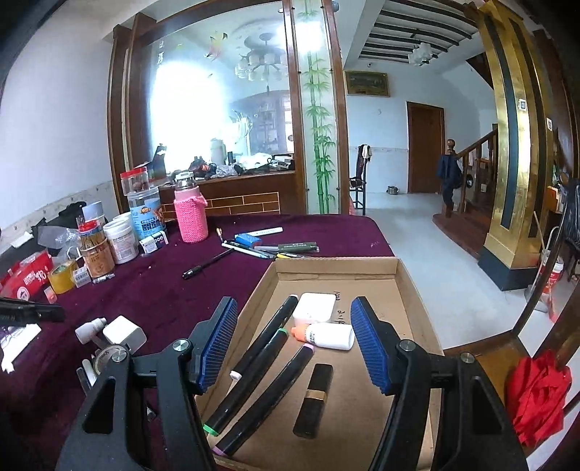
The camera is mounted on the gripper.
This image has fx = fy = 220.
For the blue eraser at 248,240 versus the shallow cardboard box at 413,290, the deeper object is the blue eraser.
As the crow flies, the maroon table at 163,290 to the blue eraser at 248,240 is 22.5 centimeters.
In the real scene, the spot at 248,109 and the white block at 313,308 are separated by 167.4 centimeters, point to point.
The orange cap at 299,333 sits 23.6 centimeters from the camera.
Of the pair the pink knitted bottle at 190,213 and the black pen at 195,270, the one farther out is the pink knitted bottle.
The additional distance from the camera to the white block at 313,308, beyond the black lipstick tube at 315,395, is 10.1 centimeters.
Measured point to point, the orange cap at 299,333 and the black pen at 195,270 are 26.9 centimeters apart.
The z-distance from the camera to the maroon table at 163,290 is 36.0 centimeters.
